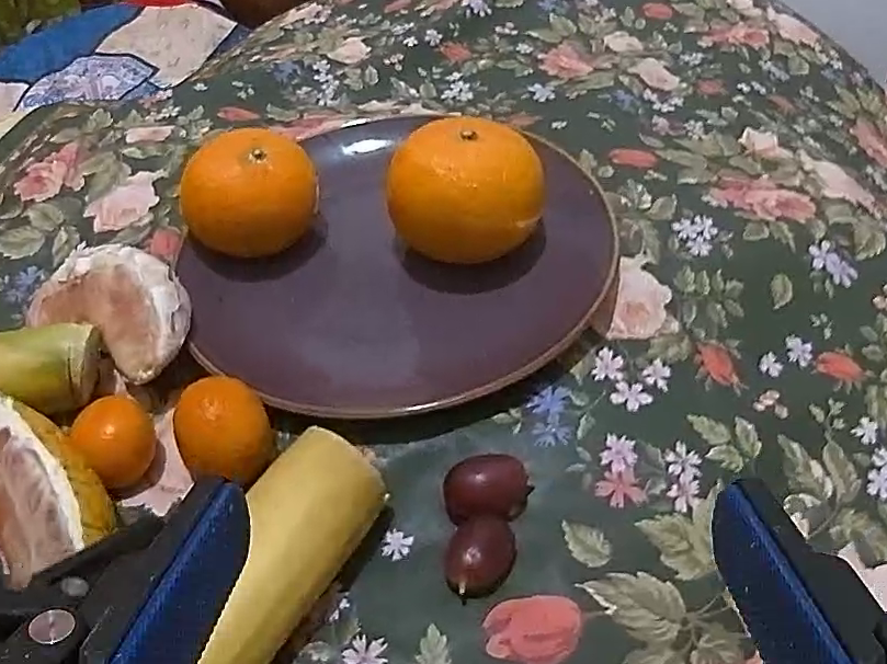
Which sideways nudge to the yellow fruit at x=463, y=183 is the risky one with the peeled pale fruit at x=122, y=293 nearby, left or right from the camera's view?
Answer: left
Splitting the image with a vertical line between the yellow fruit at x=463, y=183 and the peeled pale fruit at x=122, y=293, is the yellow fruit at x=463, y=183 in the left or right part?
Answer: right
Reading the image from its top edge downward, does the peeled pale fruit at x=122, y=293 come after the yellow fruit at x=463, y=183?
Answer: yes
